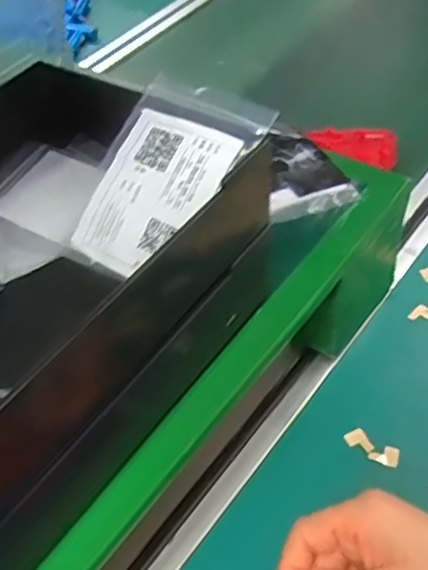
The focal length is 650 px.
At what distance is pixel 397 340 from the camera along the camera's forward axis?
0.488 m

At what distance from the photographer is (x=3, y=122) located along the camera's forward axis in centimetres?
37.8

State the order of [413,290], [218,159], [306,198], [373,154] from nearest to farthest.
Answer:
[218,159], [306,198], [413,290], [373,154]

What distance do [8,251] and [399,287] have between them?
0.312 meters

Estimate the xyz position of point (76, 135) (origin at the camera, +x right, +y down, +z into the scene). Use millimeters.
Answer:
(-84, -91, 390)

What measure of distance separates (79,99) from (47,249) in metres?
0.108

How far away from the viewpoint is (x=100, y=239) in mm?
313

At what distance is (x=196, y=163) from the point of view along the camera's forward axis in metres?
0.305

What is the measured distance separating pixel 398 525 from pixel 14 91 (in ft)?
1.019

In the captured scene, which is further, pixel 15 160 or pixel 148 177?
pixel 15 160

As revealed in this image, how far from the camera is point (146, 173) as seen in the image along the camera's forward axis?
12.27 inches

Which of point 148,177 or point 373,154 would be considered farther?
point 373,154

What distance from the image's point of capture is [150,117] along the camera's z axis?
1.062ft

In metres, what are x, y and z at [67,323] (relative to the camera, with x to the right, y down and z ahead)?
(-0.071, 0.018, 0.312)

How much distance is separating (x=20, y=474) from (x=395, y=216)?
0.957ft

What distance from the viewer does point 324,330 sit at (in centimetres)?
45.7

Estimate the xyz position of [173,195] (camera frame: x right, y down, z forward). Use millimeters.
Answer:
(-19, -42, 305)

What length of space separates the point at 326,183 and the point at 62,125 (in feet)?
0.581

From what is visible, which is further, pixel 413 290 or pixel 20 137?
pixel 413 290

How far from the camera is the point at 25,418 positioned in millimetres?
388

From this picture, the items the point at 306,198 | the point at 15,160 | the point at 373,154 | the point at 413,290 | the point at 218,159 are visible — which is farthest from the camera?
the point at 373,154

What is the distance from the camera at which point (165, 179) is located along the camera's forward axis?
0.308 metres

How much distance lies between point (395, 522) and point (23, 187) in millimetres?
259
